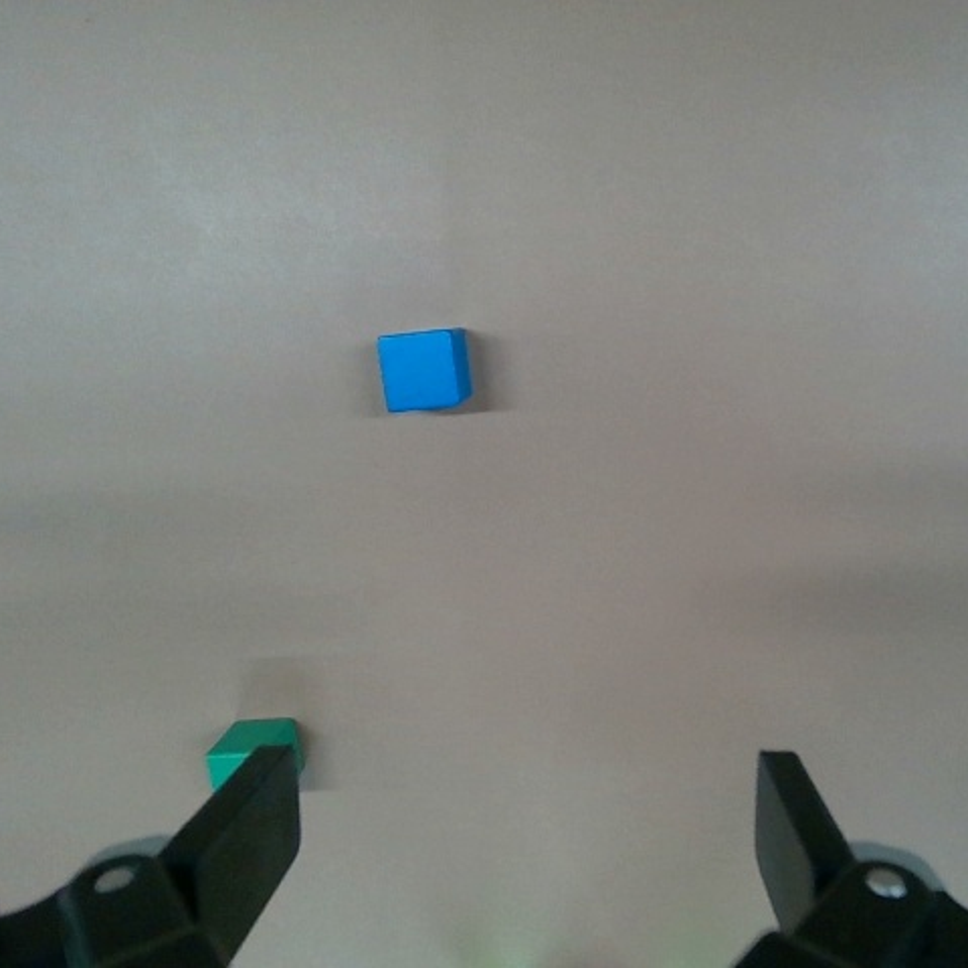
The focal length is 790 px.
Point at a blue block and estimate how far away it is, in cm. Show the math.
Pixel: (423, 362)
Endpoints: (383, 375), (467, 365)
Size in the image = √((467 - 383)² + (375 - 365)²) = 85 px
Physical size ≈ 5.4 cm
Distance from the camera = focal length × physical size / size in the image = 790 × 5.4 / 85 = 50.2 cm
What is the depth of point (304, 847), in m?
0.649
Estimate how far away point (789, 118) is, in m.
0.508
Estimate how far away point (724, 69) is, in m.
0.502
